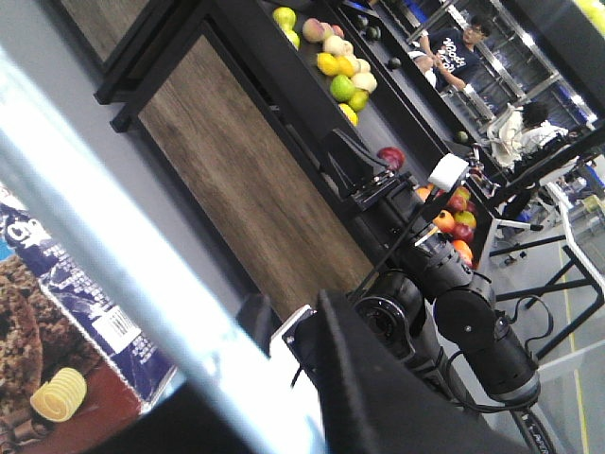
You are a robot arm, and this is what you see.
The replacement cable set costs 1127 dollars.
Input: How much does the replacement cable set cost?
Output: The replacement cable set costs 1127 dollars.
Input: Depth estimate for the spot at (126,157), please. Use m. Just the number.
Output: 1.63
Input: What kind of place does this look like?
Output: It looks like an indoor robot demonstration area with a mock grocery display.
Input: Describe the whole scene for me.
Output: A tilted view shows a black robot arm with visible cables in front of a dark stand with wood-look panels, with colourful fruit along its top. A food box with a barcode is on the left, and a pale, blurry band crosses the foreground. People and other equipment can be seen in the background at the upper right.
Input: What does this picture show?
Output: It shows a tilted close view of a black robot arm near a fruit display, with a packaged food box to the left and people in the background.
